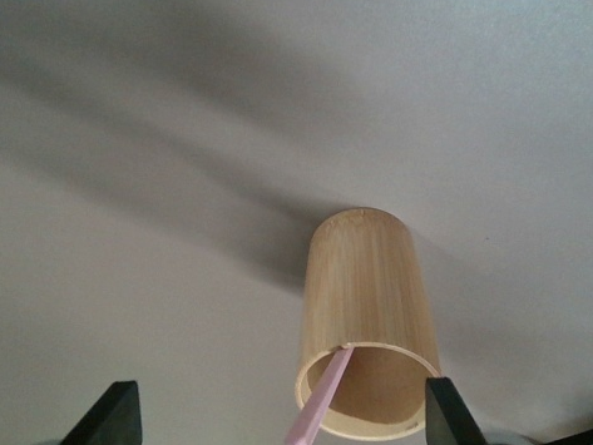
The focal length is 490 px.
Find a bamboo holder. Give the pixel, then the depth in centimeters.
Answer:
(366,326), 24.6 centimeters

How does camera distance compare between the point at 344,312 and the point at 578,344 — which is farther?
the point at 578,344

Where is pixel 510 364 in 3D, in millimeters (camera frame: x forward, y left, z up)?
(412, -185, -122)

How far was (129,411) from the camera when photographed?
0.476ft

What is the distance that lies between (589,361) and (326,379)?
307 millimetres

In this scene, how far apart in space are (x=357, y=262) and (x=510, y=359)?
8.25 inches

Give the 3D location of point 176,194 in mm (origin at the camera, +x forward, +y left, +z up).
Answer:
(345, 85, 20)

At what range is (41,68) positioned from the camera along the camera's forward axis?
11.89 inches

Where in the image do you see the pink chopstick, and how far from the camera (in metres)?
(320, 406), 0.190 metres

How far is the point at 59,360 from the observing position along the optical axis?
0.46 m

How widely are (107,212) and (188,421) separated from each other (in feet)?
0.82

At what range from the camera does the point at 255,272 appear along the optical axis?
0.38m

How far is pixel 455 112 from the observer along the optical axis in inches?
11.54

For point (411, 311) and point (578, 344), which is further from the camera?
point (578, 344)

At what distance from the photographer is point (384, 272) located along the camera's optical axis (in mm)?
281

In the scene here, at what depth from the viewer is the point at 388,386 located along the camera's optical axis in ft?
0.97

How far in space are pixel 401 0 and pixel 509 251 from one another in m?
0.19

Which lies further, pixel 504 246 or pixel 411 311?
pixel 504 246

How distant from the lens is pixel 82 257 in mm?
386
